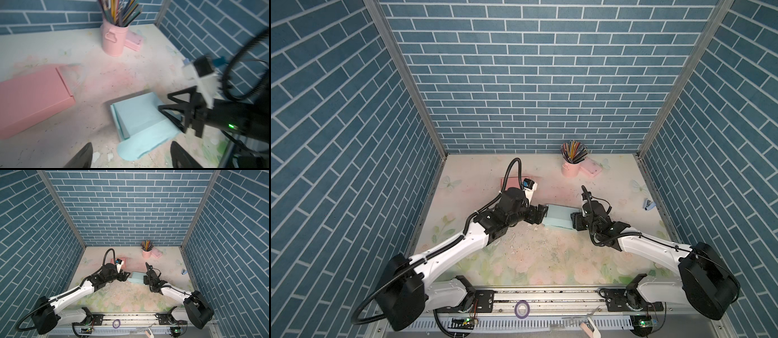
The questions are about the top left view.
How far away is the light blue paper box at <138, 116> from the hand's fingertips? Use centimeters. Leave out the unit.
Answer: 14.7
